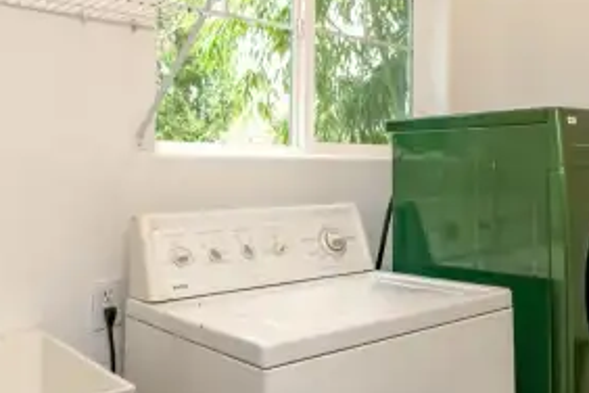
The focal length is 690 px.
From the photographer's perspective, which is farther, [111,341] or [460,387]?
[111,341]

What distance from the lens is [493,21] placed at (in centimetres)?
245

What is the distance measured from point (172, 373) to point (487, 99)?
1.56 metres

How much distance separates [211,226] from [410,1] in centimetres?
134

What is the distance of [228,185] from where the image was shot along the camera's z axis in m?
1.91

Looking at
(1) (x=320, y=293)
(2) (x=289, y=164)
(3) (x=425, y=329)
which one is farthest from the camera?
(2) (x=289, y=164)

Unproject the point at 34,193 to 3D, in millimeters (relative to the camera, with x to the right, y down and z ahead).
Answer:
(-537, -14, 1603)

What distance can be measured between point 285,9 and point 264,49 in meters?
0.16

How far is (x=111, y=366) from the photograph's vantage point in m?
1.71

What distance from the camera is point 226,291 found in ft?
5.47

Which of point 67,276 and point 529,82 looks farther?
point 529,82

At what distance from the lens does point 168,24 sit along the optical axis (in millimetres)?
1845

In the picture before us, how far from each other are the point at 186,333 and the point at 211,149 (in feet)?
2.35

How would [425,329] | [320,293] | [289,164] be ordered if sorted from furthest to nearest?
[289,164]
[320,293]
[425,329]

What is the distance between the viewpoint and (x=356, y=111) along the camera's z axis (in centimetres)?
241

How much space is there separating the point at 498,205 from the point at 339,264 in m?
0.46

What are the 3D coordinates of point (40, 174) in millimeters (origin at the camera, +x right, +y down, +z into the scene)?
(-527, -54, 1607)

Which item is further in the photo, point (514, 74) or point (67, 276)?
point (514, 74)

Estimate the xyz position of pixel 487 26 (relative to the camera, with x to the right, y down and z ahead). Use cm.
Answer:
(72, -64, 248)

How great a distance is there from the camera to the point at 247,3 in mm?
2116

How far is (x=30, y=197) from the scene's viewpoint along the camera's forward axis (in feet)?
5.24

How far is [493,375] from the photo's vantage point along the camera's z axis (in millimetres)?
1457

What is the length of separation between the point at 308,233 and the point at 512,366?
2.06ft
